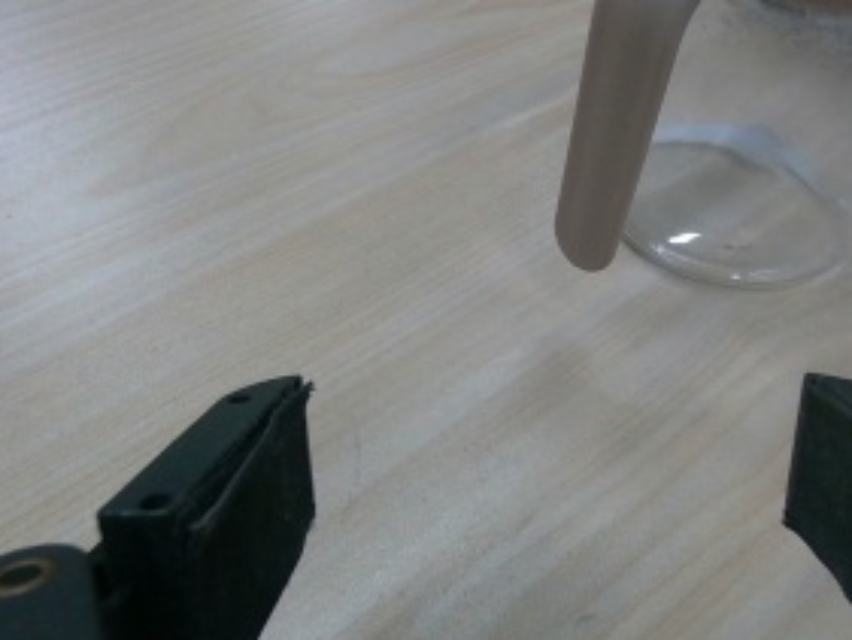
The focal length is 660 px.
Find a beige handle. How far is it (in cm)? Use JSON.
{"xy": [626, 31], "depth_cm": 11.6}
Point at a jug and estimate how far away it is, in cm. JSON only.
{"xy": [738, 159], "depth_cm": 20.1}
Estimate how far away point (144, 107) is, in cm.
22.4
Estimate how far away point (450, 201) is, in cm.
20.2
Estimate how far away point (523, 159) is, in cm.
21.6
